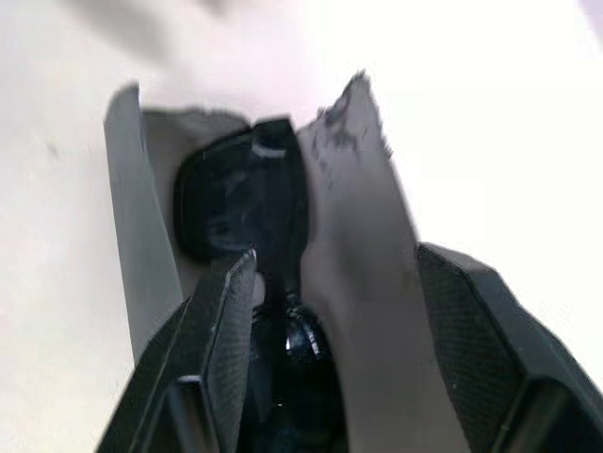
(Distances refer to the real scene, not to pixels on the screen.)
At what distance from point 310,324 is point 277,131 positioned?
0.272ft

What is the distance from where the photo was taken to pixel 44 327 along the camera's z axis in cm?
12.2

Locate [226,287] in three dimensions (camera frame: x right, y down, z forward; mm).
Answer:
(-14, 12, 74)

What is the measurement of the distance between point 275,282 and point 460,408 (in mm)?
84

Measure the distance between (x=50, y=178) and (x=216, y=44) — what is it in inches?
4.11

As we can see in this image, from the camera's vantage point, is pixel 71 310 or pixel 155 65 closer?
pixel 71 310

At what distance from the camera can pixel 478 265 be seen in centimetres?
7.7

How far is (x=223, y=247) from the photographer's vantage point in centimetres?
14.4

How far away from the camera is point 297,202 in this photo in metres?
0.158

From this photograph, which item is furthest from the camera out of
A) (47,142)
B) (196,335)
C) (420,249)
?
(47,142)

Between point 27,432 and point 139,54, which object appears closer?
point 27,432

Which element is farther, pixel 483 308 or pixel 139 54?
pixel 139 54

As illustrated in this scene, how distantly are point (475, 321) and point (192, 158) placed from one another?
0.402ft

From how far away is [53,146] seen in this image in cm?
14.0

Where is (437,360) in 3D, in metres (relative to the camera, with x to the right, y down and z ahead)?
(0.034, 0.032, 0.088)

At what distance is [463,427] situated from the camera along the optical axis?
0.075 meters

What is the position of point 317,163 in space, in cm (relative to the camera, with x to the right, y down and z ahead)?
(0.9, -2.8, 17.0)

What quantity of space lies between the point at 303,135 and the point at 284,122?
0.049 feet

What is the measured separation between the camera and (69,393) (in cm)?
11.9

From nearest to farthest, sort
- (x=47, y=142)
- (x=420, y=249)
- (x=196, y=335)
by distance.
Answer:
(x=196, y=335), (x=420, y=249), (x=47, y=142)

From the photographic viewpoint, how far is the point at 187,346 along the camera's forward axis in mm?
63

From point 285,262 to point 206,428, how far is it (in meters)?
0.091

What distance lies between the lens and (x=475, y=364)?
6.9 cm
